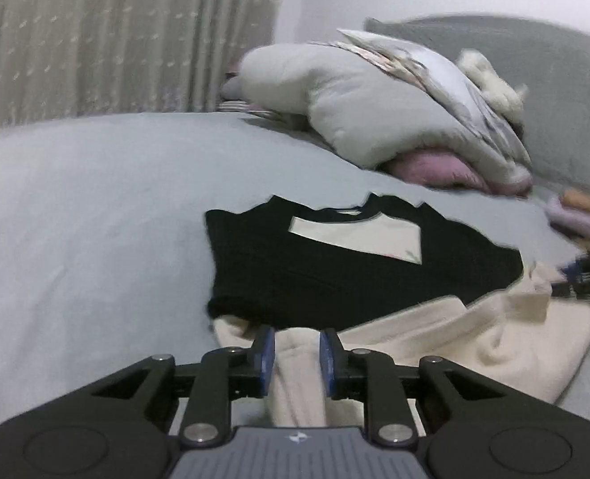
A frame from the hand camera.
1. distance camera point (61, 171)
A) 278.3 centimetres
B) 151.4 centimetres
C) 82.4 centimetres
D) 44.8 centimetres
D
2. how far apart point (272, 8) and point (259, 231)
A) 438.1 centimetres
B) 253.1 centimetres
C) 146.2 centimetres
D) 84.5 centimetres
B
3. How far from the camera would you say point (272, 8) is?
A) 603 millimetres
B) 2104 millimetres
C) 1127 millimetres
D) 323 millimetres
B
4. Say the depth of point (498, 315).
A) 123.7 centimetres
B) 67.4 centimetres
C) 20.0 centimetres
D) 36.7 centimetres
C
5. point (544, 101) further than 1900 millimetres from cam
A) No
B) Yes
A
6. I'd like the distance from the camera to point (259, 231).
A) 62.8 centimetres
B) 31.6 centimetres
B
